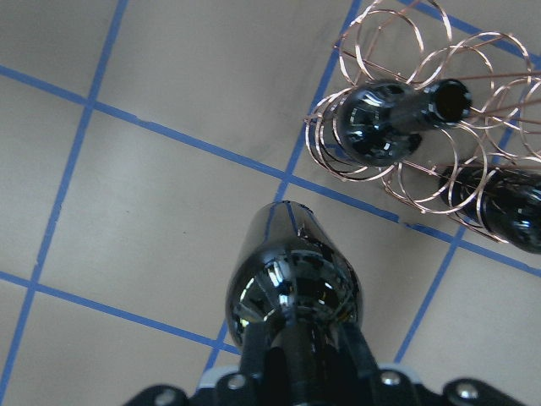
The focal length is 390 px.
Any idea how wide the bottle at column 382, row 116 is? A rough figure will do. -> 6 cm
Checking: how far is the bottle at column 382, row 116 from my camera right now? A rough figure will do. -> 28 cm
